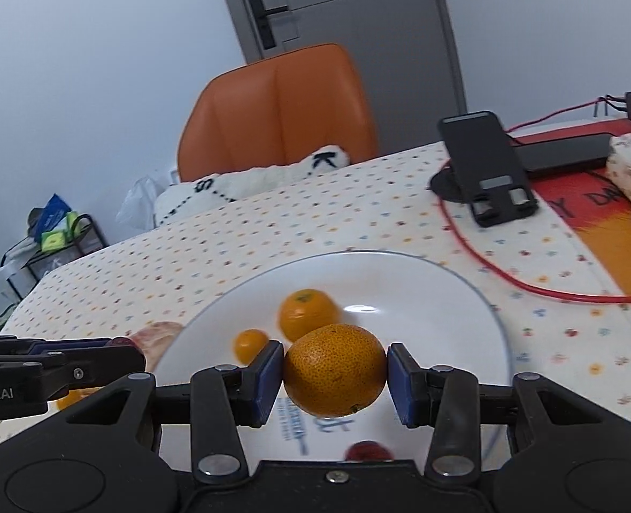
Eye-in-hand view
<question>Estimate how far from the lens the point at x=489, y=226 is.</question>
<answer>Approx. 32.1 centimeters.</answer>
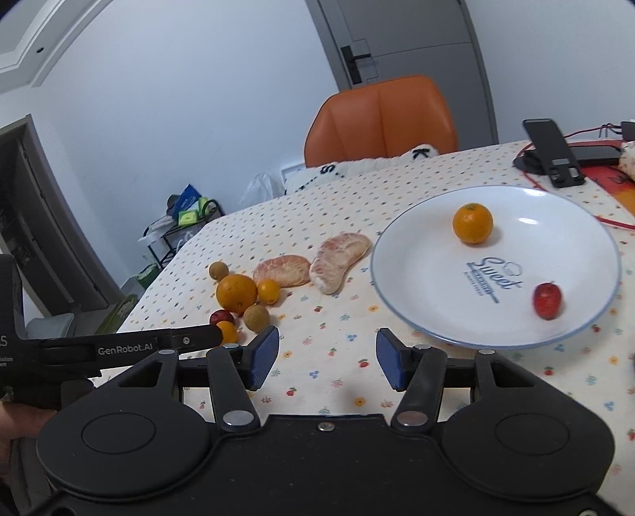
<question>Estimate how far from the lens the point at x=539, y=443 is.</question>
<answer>Approx. 3.9 centimeters.</answer>
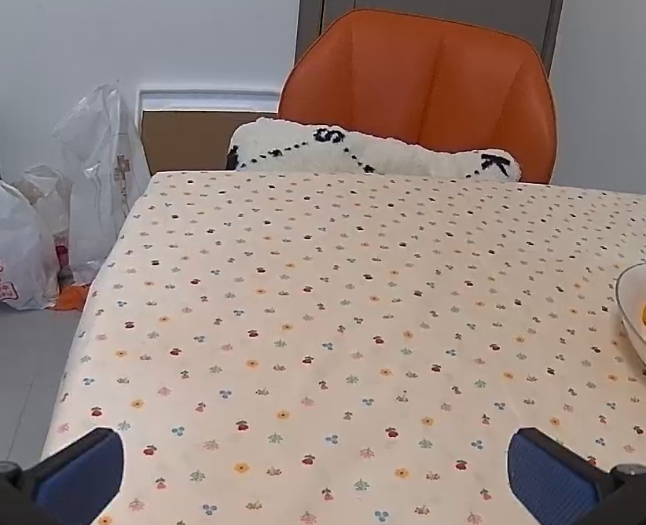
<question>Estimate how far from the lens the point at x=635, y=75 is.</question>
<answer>Approx. 143.3 centimeters.</answer>
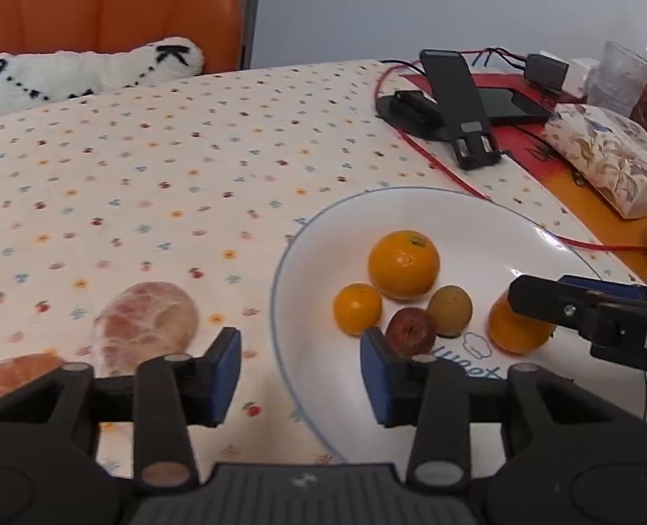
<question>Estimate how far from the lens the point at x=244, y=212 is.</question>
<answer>Approx. 29.7 centimeters.</answer>
